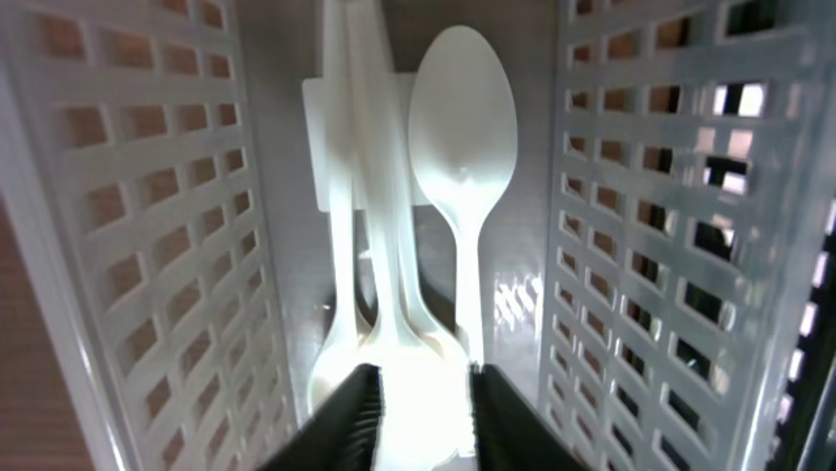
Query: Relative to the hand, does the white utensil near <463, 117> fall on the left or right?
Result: Right
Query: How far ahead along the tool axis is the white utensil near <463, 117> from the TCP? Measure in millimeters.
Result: 75 millimeters
